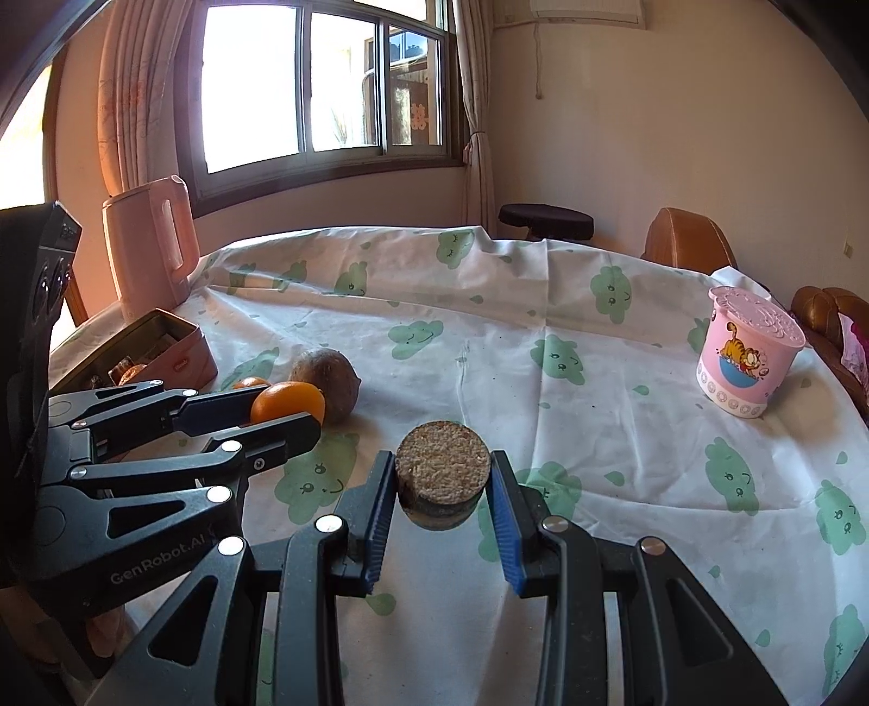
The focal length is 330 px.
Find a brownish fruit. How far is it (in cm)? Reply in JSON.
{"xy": [324, 369], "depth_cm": 18.8}
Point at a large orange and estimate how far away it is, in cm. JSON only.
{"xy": [285, 398], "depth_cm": 14.4}
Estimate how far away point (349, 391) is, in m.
0.197
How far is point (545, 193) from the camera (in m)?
2.045
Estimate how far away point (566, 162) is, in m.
1.839
